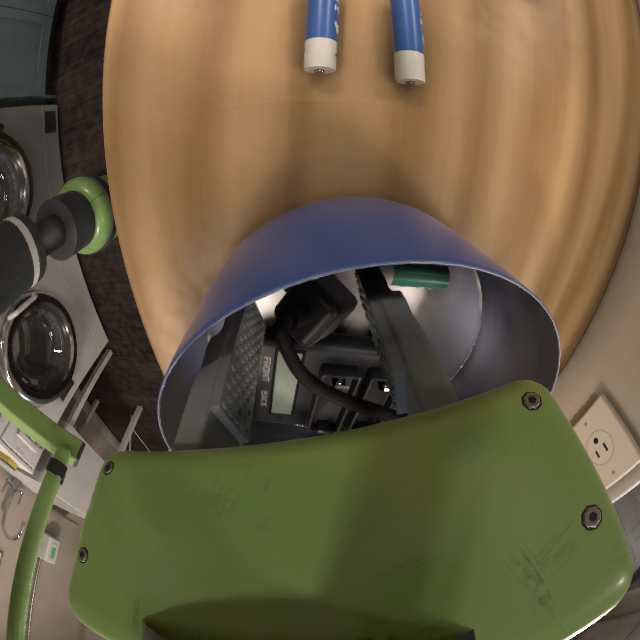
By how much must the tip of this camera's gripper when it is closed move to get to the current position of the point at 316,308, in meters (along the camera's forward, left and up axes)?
(-0.025, -0.005, -0.012)

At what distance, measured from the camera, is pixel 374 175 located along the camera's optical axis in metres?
0.13

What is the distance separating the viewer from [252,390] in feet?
0.35

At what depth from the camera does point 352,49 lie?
87mm

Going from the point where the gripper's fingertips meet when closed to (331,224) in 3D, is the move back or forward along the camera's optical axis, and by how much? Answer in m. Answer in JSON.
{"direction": "back", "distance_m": 0.053}

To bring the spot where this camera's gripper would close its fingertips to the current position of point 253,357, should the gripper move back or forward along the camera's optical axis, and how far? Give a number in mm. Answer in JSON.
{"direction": "back", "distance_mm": 31}

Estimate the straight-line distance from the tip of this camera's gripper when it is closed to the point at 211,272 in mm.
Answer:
57

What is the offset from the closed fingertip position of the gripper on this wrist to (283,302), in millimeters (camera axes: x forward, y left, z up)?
(-18, 10, -9)

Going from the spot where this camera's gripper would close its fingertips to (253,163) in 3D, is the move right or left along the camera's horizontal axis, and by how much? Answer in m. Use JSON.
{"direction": "left", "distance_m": 0.026}

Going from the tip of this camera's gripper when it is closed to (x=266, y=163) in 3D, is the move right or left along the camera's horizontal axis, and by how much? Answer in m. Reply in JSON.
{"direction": "left", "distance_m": 0.019}

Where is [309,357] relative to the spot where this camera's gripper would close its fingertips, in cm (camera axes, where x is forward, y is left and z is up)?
(1.8, -0.1, -3.9)

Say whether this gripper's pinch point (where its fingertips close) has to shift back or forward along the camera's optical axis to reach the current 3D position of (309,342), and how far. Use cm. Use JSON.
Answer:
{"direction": "back", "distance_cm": 1.8}

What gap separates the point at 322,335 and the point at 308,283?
2.5cm

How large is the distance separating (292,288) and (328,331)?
28mm

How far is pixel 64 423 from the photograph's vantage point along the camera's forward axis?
0.83 meters

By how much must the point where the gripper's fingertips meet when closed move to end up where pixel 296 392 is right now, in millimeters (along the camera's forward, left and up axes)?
(35, 9, -65)

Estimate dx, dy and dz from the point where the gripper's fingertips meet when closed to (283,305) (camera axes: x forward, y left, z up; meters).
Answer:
(-0.018, 0.010, -0.011)

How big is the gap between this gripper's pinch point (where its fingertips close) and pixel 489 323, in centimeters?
12.6

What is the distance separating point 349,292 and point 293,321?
42mm

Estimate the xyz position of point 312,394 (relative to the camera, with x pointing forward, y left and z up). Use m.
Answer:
(0.182, 0.005, -0.050)
